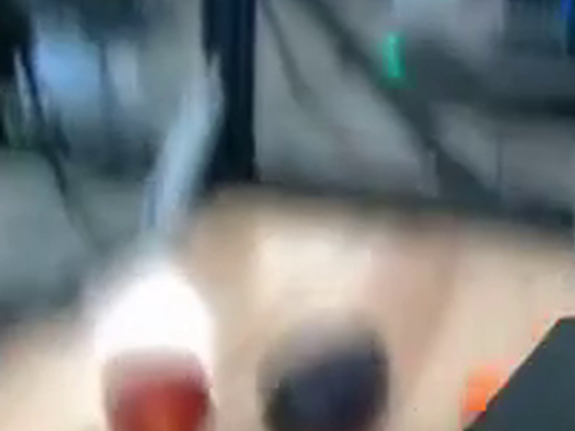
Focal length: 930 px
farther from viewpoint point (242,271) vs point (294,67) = point (294,67)
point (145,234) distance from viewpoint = 28.9 in
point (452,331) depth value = 22.8 in
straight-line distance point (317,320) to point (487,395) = 6.9 in
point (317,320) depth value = 23.4 in
